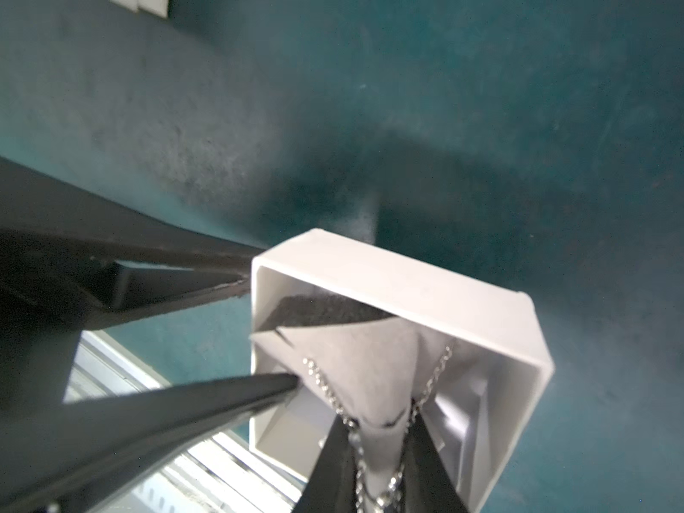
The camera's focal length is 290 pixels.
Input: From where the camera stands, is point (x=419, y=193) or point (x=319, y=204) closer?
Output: point (x=419, y=193)
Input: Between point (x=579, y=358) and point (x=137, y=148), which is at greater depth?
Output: point (x=137, y=148)
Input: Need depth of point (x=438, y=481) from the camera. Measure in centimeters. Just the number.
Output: 6.1
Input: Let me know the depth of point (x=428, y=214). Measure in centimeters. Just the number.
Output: 12.0
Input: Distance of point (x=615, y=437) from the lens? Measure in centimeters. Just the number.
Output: 11.0
